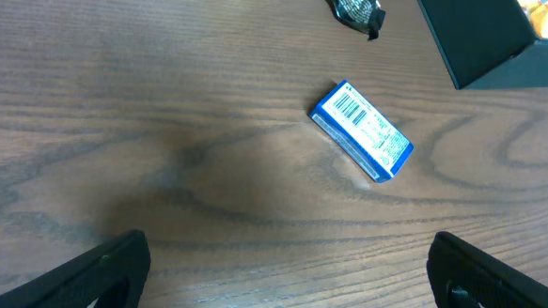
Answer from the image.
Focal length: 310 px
Is the small blue box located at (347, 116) within 0.032 m of the gripper's line of approach? True or false?
=> False
